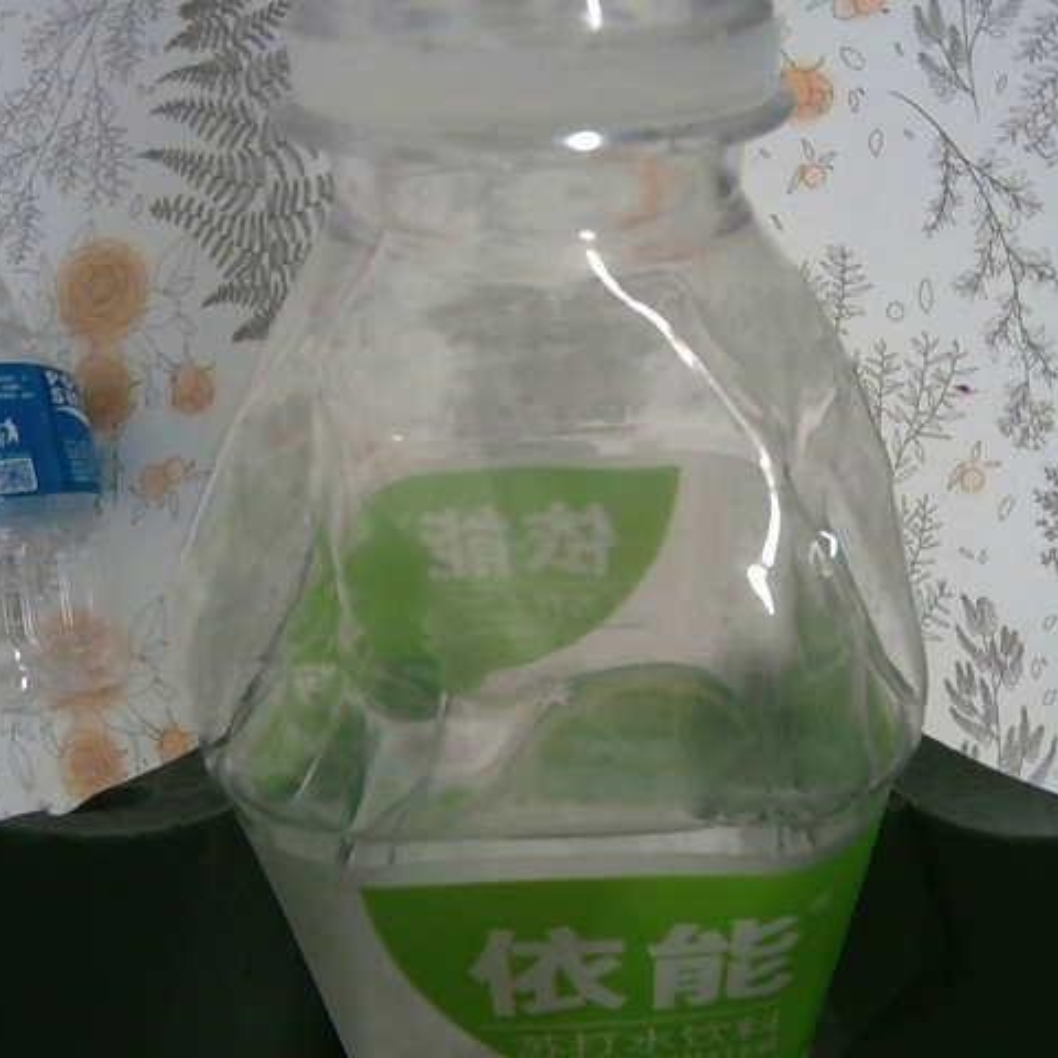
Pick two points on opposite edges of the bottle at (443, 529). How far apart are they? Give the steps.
Actual size ≈ 25.4 cm
Endpoints: (192, 529), (898, 529)
Size in the image = 898 - 192 = 706 px
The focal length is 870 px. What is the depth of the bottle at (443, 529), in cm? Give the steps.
Depth = focal length × actual size / size in the image = 870 × 25.4 / 706 = 31.3 cm
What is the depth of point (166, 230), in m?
0.337
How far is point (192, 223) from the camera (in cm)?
33.6
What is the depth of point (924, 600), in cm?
29.1
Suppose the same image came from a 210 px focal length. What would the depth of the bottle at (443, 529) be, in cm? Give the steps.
Depth = focal length × actual size / size in the image = 210 × 25.4 / 706 = 7.6 cm
